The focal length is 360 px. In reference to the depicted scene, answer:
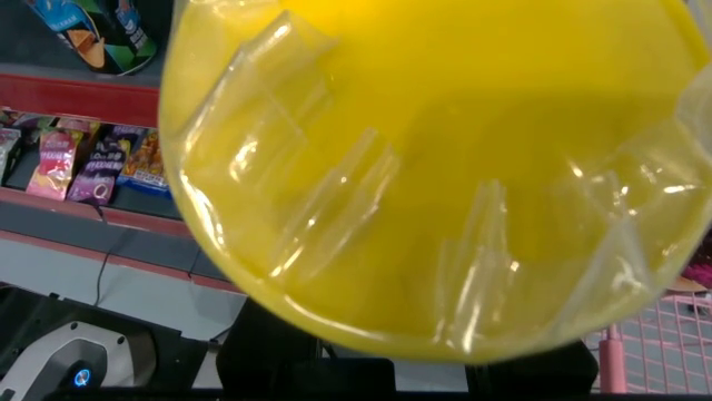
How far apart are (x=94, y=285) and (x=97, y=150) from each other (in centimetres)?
61.3

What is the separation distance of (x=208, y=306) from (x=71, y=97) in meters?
0.948

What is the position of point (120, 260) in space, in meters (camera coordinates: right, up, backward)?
(-0.772, -0.196, -1.202)

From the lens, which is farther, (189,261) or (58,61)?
(189,261)

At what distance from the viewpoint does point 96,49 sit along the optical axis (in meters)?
0.301

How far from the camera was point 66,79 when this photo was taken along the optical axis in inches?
13.33

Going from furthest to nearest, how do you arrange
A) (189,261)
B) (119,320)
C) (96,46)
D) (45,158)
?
(189,261) > (45,158) > (119,320) > (96,46)

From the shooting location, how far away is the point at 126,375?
0.359m

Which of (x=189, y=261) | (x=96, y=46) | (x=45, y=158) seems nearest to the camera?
(x=96, y=46)

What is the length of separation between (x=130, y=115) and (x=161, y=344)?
0.776 ft

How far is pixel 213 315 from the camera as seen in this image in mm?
1153

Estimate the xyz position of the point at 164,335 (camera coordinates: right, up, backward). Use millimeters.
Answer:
(-204, -145, -391)

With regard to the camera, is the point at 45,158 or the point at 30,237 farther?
the point at 30,237

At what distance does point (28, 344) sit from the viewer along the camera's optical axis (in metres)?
0.394

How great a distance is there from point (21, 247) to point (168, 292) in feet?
1.967

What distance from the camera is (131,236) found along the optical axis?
3.982 ft

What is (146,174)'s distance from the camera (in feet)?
2.537

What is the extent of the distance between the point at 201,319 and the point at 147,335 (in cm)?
84.8

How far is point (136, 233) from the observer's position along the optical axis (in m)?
1.213

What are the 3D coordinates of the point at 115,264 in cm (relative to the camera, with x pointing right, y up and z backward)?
(-81.3, -21.6, -123.7)

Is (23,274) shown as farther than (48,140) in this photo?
Yes

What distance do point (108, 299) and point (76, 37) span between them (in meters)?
1.197

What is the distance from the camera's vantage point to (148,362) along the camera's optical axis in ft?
1.217
